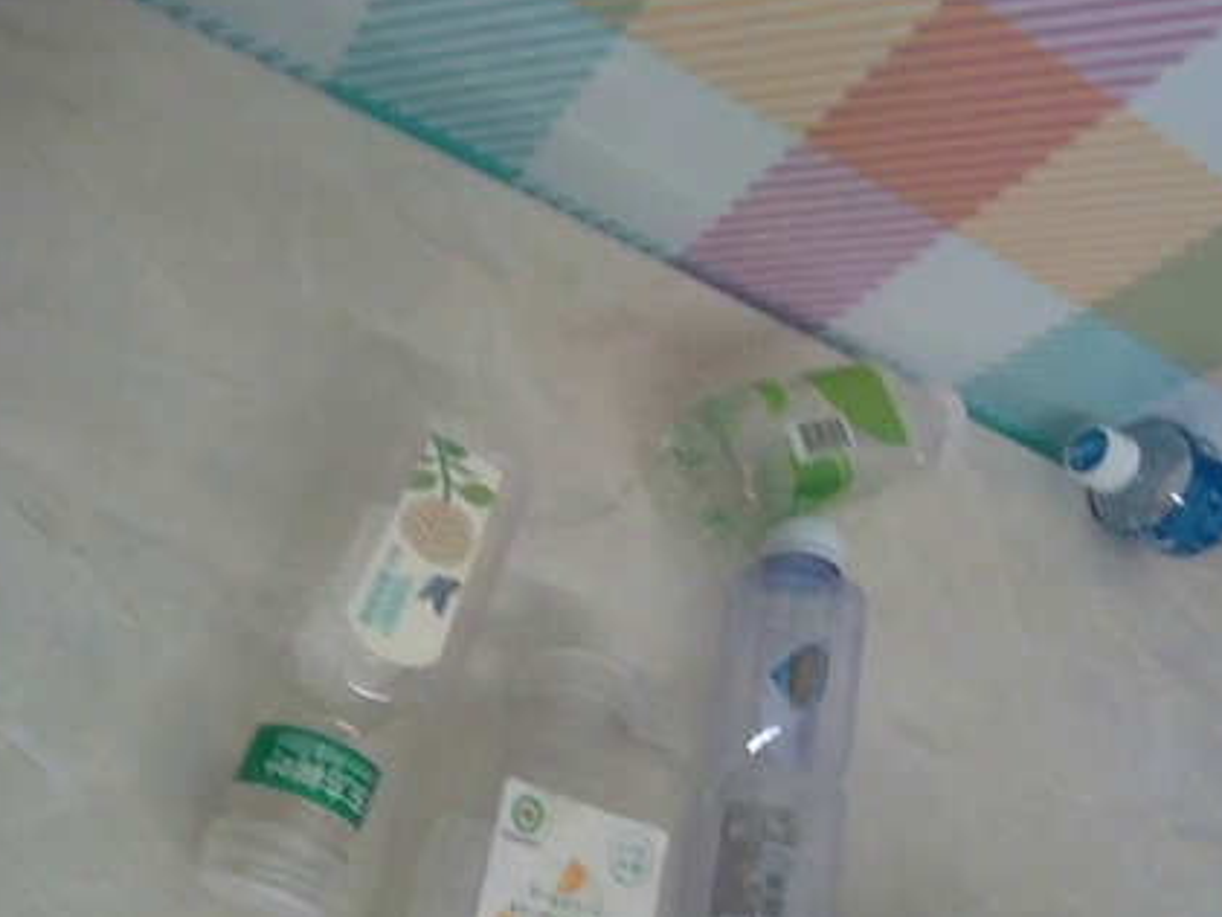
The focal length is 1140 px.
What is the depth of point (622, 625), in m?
0.449
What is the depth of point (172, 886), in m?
0.338
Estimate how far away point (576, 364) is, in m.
0.478
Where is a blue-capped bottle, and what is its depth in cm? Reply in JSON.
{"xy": [1168, 486], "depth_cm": 58.7}
